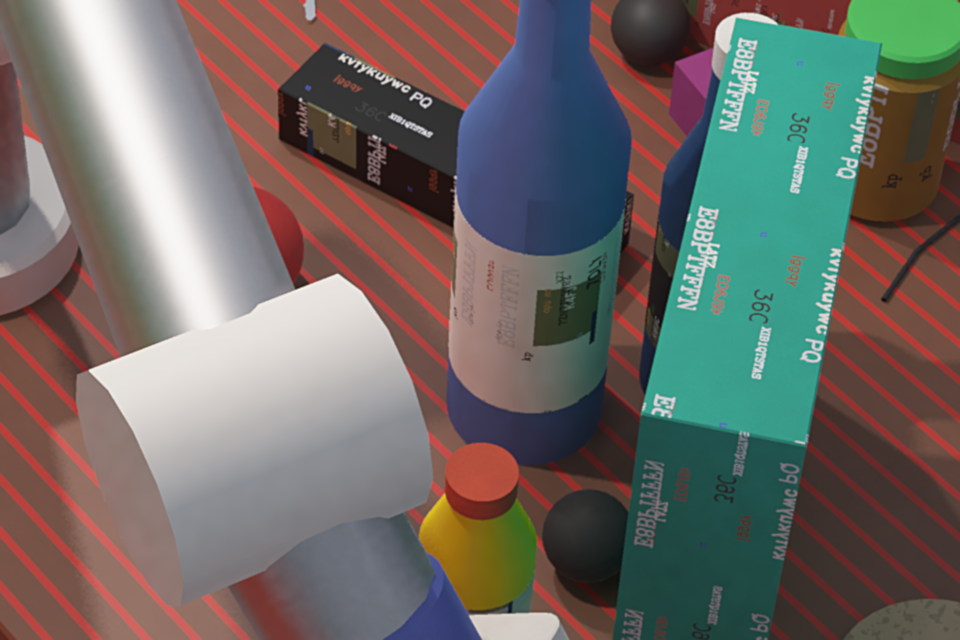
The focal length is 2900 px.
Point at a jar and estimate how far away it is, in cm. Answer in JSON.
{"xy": [906, 103], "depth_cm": 142.2}
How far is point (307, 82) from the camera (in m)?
1.491
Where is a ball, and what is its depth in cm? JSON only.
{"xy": [586, 535], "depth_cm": 131.1}
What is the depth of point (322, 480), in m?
0.893
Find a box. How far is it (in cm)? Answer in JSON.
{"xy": [744, 337], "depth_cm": 108.1}
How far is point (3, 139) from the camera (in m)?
1.377
